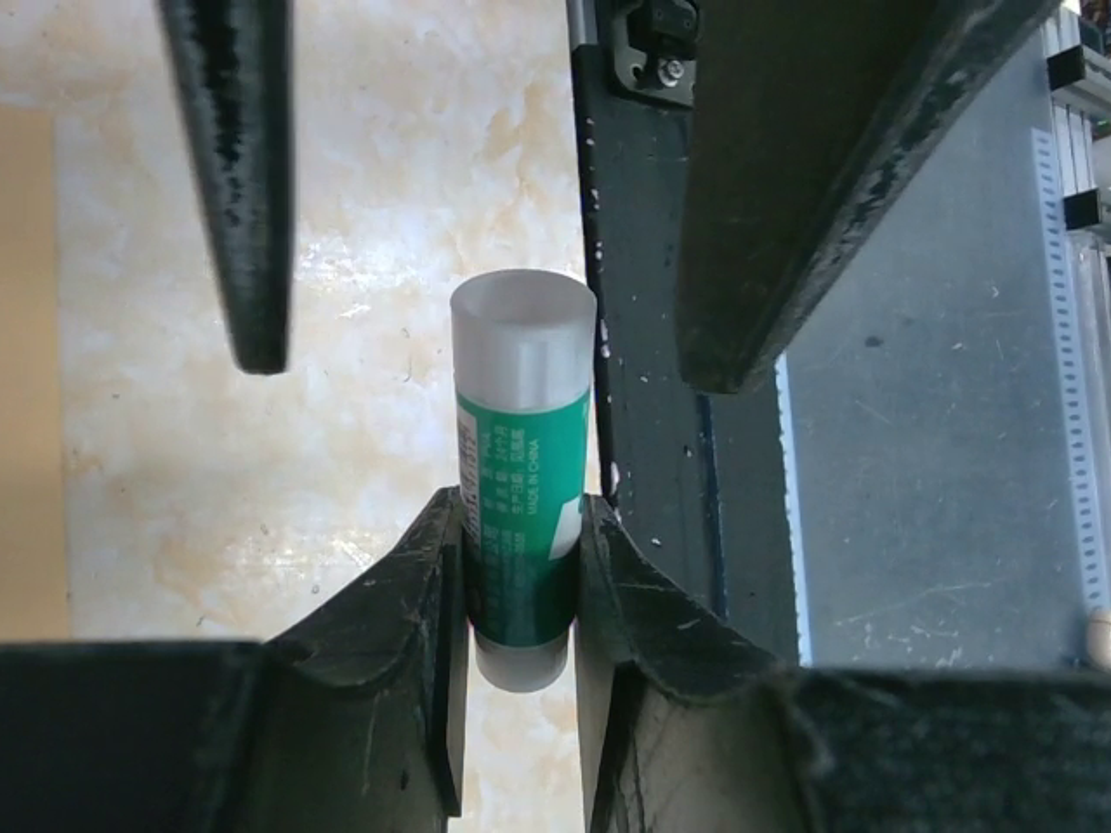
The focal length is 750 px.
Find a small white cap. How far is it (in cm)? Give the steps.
Position in the image: (521, 669)
Endpoints: (478, 662), (565, 662)
Apparent span = 565 - 478 = 87 px
True span ≈ 1.5 cm
Depth = focal length · true span / apparent span = 750 · 1.5 / 87 = 12.9 cm
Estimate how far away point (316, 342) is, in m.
0.28
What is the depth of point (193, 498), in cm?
24.9
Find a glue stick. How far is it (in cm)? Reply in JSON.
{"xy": [521, 308], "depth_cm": 9.8}
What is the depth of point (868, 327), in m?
0.46
